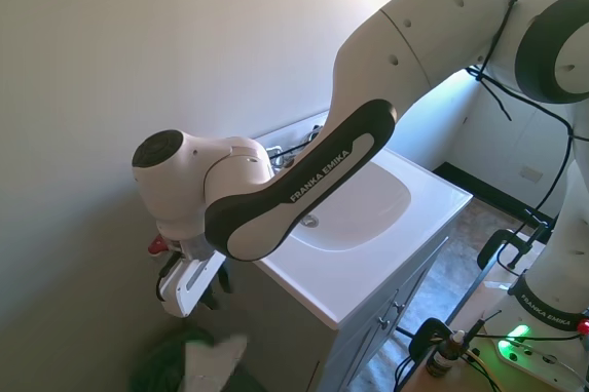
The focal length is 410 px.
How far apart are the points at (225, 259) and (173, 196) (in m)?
0.226
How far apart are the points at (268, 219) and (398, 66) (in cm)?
21.6
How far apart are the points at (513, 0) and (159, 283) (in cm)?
54.5
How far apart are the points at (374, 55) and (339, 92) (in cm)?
5.2
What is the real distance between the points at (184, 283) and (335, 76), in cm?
35.4
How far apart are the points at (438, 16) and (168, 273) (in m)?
0.456
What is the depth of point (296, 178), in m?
0.449
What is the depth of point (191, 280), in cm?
62.3
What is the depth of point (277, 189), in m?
0.454
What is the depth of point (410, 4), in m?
0.426
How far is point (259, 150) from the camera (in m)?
0.552
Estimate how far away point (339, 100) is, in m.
0.447
